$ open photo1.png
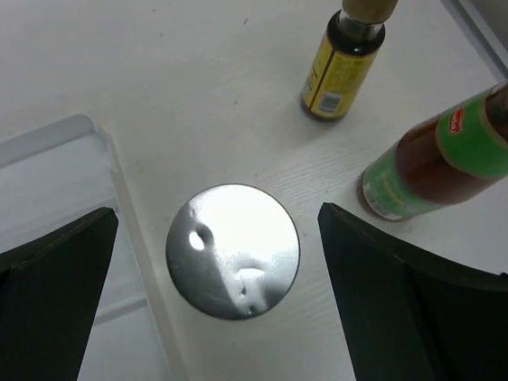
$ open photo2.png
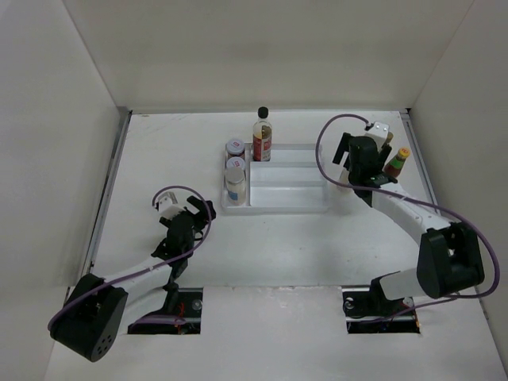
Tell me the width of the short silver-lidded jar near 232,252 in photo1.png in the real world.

About 5.6 cm

